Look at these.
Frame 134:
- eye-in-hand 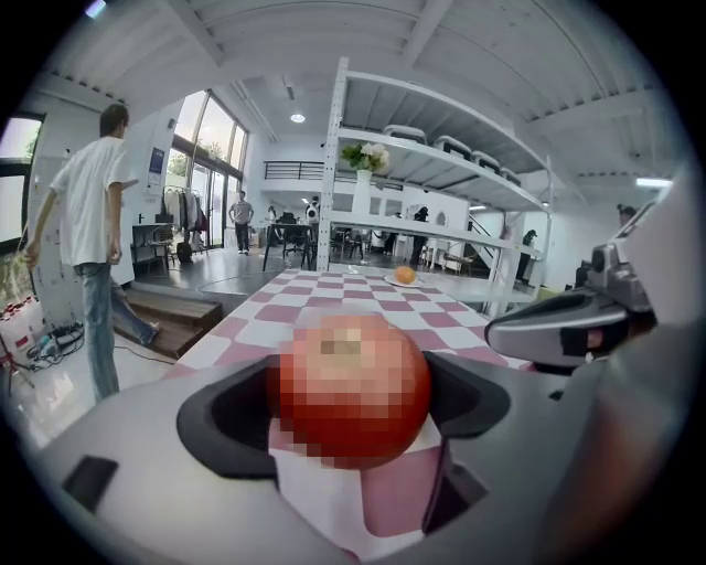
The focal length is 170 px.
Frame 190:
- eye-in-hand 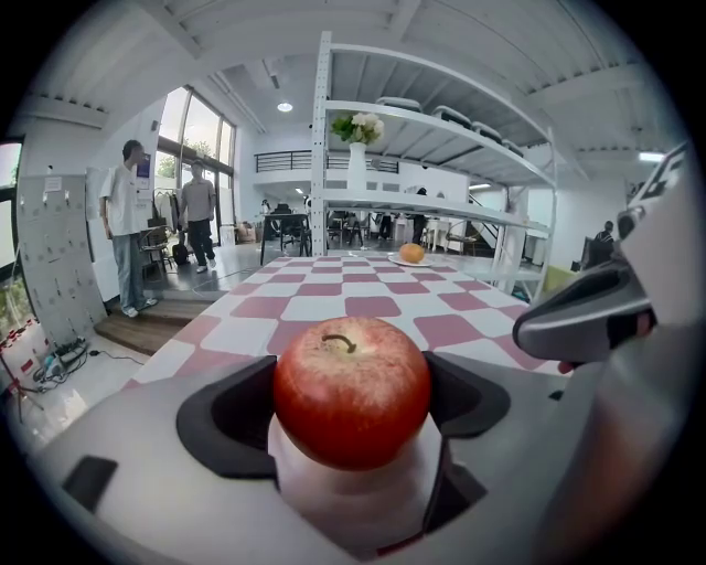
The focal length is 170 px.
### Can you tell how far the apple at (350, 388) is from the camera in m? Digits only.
0.06

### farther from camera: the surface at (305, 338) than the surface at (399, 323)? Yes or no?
No.

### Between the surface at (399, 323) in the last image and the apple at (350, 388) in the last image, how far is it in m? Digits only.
0.16

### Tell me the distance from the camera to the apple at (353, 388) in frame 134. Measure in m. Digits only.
0.06

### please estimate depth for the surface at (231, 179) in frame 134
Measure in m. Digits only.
3.84

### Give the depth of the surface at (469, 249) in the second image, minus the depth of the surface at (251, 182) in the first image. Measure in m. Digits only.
-0.64

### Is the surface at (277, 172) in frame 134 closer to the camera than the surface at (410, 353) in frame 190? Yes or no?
No.

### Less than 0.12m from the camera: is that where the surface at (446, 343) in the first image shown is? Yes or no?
No.

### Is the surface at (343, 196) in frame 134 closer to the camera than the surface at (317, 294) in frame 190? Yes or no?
No.

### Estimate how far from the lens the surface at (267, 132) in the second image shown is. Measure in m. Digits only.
4.42

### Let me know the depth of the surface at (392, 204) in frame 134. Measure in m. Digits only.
6.52

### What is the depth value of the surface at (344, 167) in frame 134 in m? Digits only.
1.13

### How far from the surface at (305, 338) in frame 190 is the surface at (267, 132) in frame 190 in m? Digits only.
7.45

